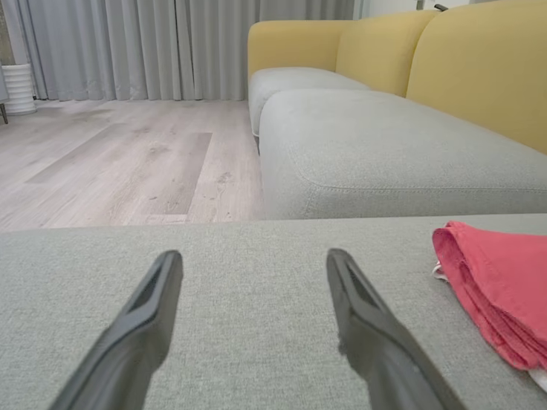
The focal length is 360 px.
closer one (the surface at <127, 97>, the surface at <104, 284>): the surface at <104, 284>
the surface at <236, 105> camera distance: 3.26 metres
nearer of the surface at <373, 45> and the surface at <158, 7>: the surface at <373, 45>
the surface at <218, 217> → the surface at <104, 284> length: 0.95 metres
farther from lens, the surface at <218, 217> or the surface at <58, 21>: the surface at <58, 21>
